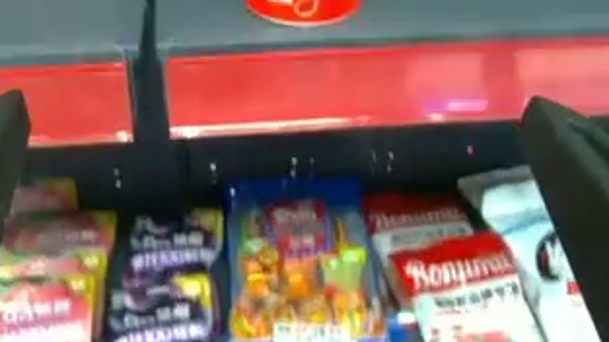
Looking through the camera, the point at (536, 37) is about 12.8 in away.
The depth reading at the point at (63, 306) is 24.5 in.
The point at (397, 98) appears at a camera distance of 12.8 in.
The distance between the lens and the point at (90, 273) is 25.9 in.
